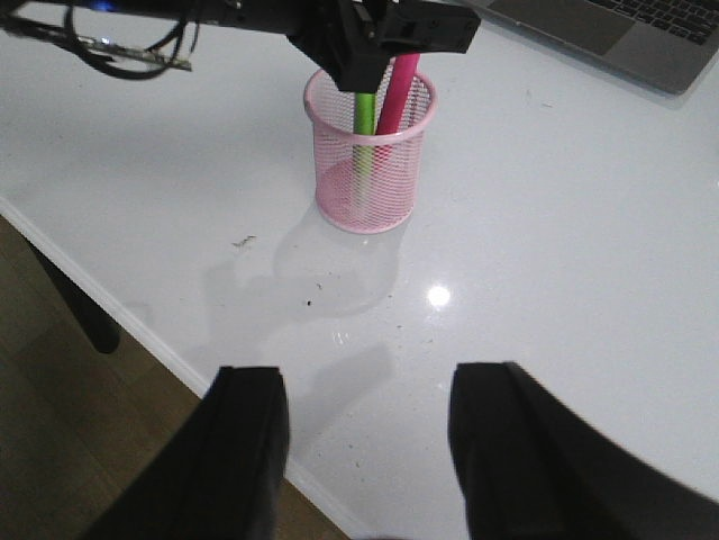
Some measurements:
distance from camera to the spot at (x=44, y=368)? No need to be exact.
Its depth is about 1.25 m.
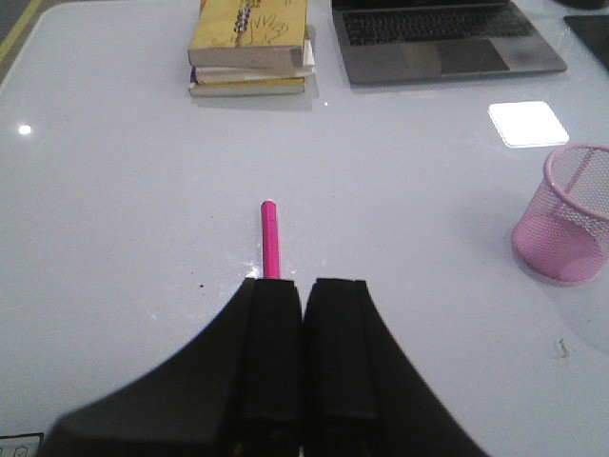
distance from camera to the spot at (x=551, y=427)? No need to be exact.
Its depth is about 0.35 m.
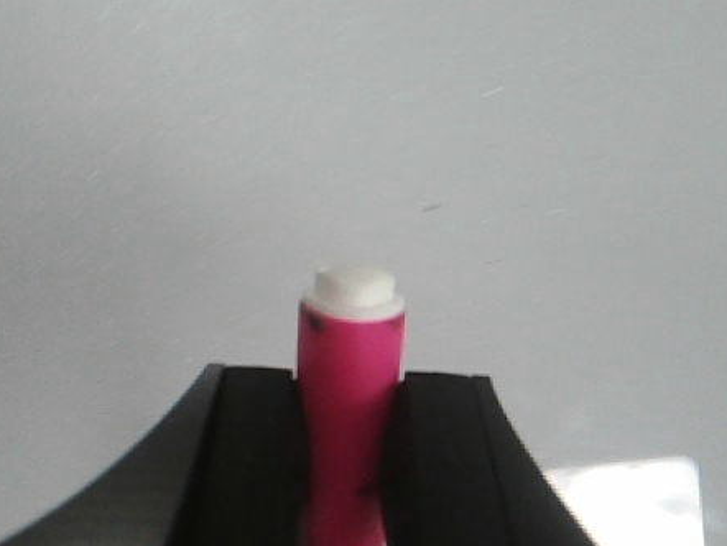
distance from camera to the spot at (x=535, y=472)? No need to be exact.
Its depth is about 0.10 m.
